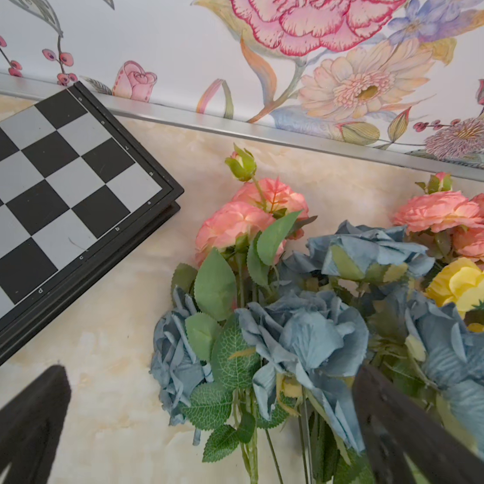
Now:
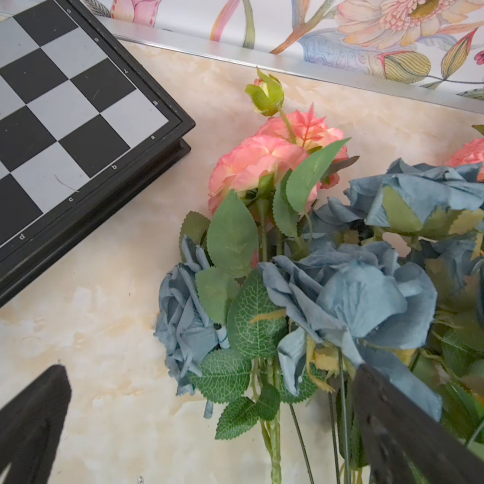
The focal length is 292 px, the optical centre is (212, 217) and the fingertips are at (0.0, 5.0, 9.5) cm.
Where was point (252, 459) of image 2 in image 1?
[235, 481]
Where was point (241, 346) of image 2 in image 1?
[223, 380]
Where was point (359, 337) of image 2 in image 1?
[313, 368]
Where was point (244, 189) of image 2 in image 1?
[224, 246]
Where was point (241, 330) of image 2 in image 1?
[223, 365]
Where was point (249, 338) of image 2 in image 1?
[229, 372]
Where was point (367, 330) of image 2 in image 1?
[318, 362]
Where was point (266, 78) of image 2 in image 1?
[241, 152]
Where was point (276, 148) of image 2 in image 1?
[249, 214]
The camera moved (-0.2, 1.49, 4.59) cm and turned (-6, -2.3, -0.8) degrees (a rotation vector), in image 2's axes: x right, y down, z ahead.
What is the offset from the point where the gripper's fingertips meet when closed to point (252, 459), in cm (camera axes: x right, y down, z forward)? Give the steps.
Same point in image 1: (235, 481)
Lens distortion: small
Without the rotation = (235, 481) rotated by (6, 2.3, 0.8) degrees = (241, 431)
Disparity in y = 431 - 459 = -28 px
Pixels from centre = 431 - 217 = 214 px
Depth = (focal length * move down - pixels from centre * move ahead) / disparity = (292 * 1.49 - 214 * 4.59) / (-28) = (435.08 - 982.26) / (-28) = -547.18 / (-28) = 19.5 cm
Right of the camera ≈ 2.7 cm
Down from the camera ≈ 15.1 cm
Offset = (right, down, depth) - fingertips = (2.7, 15.1, 19.5) - (0.0, 5.0, 9.5) = (2.7, 10.1, 10.0) cm
If I closed now, would that point be between the fingertips? no
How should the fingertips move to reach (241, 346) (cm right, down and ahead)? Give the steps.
Same point in image 1: (223, 380)
Lens distortion: small
Without the rotation = (223, 380) rotated by (6, 2.3, 0.8) degrees = (232, 342)
Disparity in x = 232 - 241 = -9 px, too small to triangulate
Depth ≈ 17.5 cm
Right of the camera ≈ 1.8 cm
Down from the camera ≈ 7.3 cm
Offset = (right, down, depth) - fingertips = (1.8, 7.3, 17.5) - (0.0, 5.0, 9.5) = (1.8, 2.3, 8.0) cm
If I closed now, would that point be between the fingertips? no
